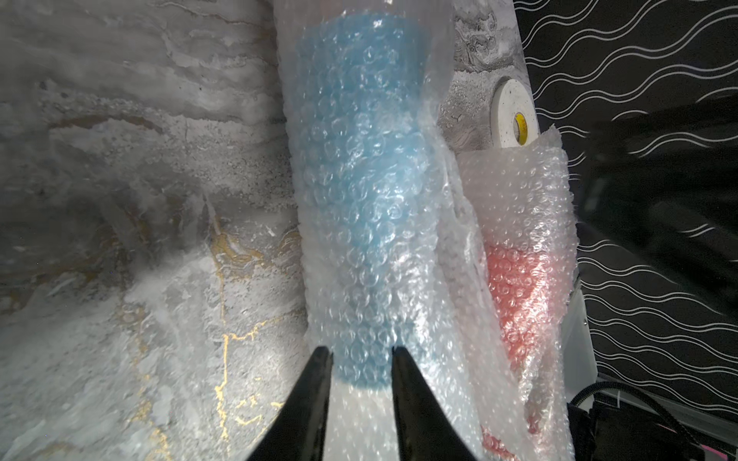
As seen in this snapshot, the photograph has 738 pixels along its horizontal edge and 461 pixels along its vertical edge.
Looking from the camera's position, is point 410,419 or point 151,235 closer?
point 410,419

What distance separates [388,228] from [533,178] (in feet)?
0.491

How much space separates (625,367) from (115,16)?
85.9 centimetres

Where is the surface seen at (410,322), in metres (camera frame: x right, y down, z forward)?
(0.022, 0.046, 0.124)

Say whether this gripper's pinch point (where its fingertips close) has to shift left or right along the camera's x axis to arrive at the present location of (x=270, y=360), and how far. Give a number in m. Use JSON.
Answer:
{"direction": "left", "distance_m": 0.059}

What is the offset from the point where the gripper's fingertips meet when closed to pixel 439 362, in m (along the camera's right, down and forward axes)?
(0.038, 0.017, 0.037)

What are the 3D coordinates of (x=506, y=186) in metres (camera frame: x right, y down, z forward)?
(0.119, -0.028, 0.217)

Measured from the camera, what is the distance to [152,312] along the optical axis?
12.9 centimetres

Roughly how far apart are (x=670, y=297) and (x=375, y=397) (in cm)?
59.3

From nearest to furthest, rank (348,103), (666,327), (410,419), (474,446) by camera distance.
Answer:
(410,419) → (348,103) → (474,446) → (666,327)

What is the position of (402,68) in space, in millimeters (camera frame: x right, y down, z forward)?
(19, -72, 129)

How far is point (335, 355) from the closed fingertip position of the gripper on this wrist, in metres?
0.041

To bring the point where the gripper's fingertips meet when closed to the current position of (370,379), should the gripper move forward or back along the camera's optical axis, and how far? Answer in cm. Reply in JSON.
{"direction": "forward", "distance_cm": 3.0}

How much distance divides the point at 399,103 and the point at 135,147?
0.131 m

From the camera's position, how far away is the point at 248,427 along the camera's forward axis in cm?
15.4

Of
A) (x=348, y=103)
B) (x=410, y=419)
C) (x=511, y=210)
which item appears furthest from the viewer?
(x=511, y=210)

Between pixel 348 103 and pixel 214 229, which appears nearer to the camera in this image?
pixel 348 103

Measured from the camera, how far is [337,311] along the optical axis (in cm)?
12.9

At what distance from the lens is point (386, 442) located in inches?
5.01

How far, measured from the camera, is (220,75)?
14.7 centimetres

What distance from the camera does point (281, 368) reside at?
0.545 ft

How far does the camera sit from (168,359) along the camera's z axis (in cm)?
13.2

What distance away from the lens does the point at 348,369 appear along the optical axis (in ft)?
0.421

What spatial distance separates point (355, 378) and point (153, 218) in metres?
0.125

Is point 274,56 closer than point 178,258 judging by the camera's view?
No

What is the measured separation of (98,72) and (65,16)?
2.2 cm

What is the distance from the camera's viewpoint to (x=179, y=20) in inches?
5.34
